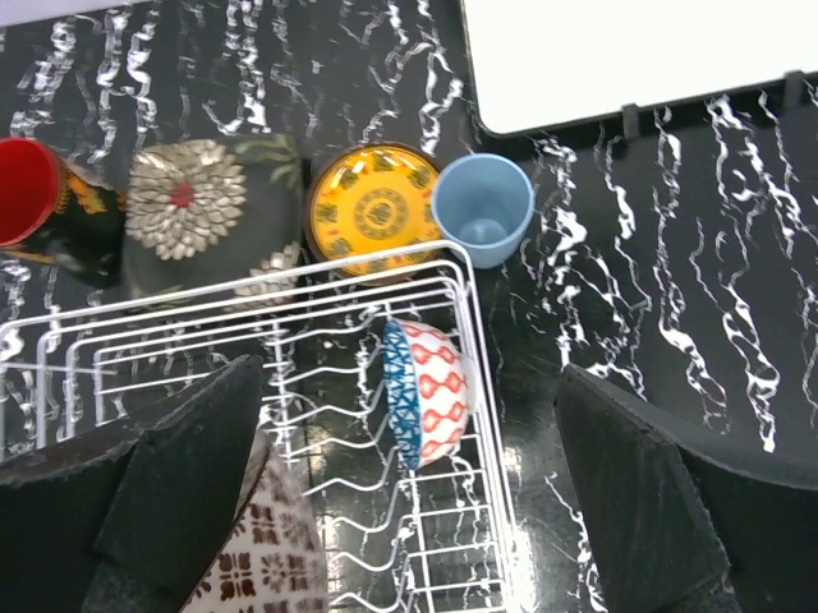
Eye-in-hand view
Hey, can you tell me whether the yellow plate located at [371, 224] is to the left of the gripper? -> Yes
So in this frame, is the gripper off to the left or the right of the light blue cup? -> left
